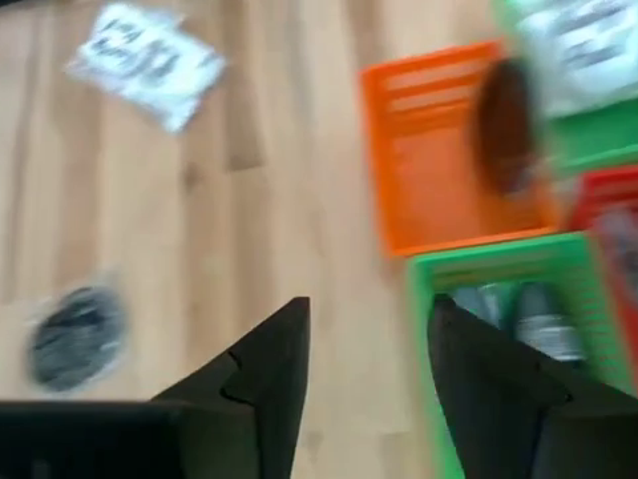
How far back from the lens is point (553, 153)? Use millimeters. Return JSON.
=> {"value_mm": 280}
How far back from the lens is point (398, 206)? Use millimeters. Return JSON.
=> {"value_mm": 350}
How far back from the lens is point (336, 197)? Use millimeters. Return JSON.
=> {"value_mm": 369}
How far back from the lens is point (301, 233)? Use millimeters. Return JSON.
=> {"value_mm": 367}
